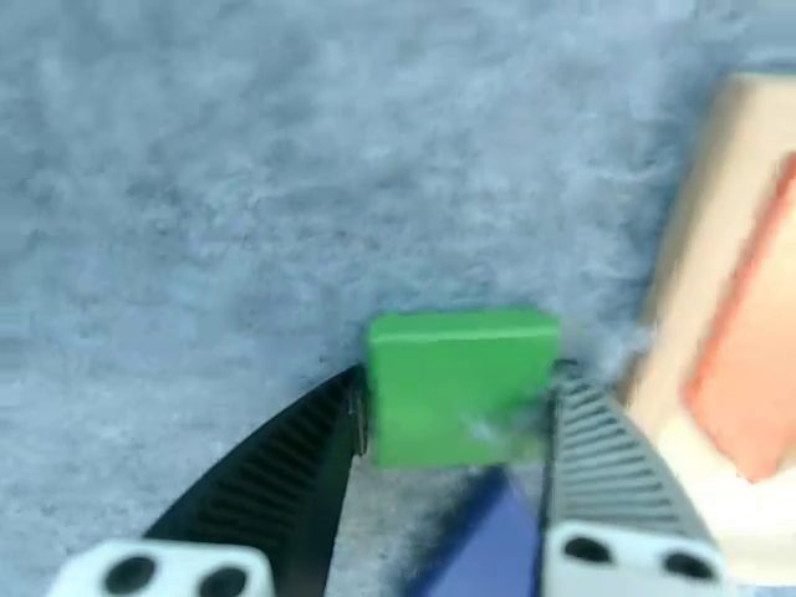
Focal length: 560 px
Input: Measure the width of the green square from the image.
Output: 3.3 centimeters.
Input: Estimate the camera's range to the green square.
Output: 10.6 centimeters.
